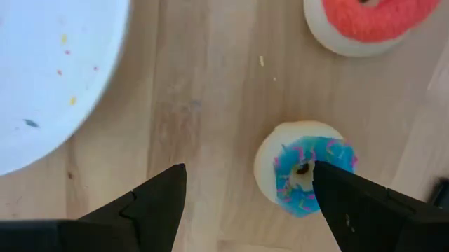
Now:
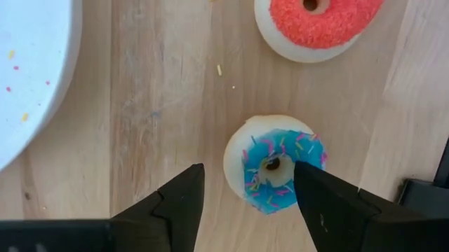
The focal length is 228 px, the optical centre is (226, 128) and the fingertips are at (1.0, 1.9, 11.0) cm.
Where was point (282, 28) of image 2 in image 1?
[333, 20]
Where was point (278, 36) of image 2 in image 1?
[328, 28]
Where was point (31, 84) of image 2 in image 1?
[81, 68]
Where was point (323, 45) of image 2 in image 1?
[374, 39]
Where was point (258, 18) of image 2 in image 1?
[307, 8]
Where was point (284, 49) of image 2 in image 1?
[332, 42]
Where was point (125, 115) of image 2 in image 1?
[166, 102]
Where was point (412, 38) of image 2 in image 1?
out of view
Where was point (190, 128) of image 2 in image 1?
[229, 117]
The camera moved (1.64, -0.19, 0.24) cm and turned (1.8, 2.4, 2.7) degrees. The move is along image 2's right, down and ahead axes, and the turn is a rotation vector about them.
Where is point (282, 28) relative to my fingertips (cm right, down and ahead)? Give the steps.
Match in image 1: (333, 20)
Lens distortion: small
Without the rotation = (333, 20) rotated by (-1.8, -2.4, -2.7) degrees = (315, 26)
Shift in x = 315 - 282 = 33 px
Pixels from centre = 315 - 226 = 89 px
Depth = (focal length * move right - pixels from centre * move ahead) / shift = (228 * 1.64 - 89 * 0.24) / 33 = (373.92 - 21.36) / 33 = 352.56 / 33 = 10.7 cm
Right of the camera = (x - centre x) * depth / focal length = (282 - 226) * 10.7 / 228 = 2.6 cm
Down from the camera = (y - centre y) * depth / focal length = (28 - 128) * 10.7 / 228 = -4.7 cm
From the fingertips = (right, down, depth) - fingertips = (2.6, -4.7, 10.7) - (1.0, 1.9, 11.0) = (1.6, -6.6, -0.3) cm
Would the fingertips close on that exact spot? no
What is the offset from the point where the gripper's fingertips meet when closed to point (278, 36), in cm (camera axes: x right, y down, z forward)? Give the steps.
Match in image 1: (328, 28)
Lens distortion: small
Without the rotation = (328, 28) rotated by (-1.8, -2.4, -2.7) degrees = (311, 34)
Shift in x = 311 - 278 = 33 px
Pixels from centre = 311 - 226 = 85 px
Depth = (focal length * move right - pixels from centre * move ahead) / shift = (228 * 1.64 - 85 * 0.24) / 33 = (373.92 - 20.4) / 33 = 353.52 / 33 = 10.7 cm
Right of the camera = (x - centre x) * depth / focal length = (278 - 226) * 10.7 / 228 = 2.4 cm
Down from the camera = (y - centre y) * depth / focal length = (36 - 128) * 10.7 / 228 = -4.3 cm
From the fingertips = (right, down, depth) - fingertips = (2.4, -4.3, 10.7) - (1.0, 1.9, 11.0) = (1.4, -6.2, -0.3) cm
Would the fingertips close on that exact spot? no
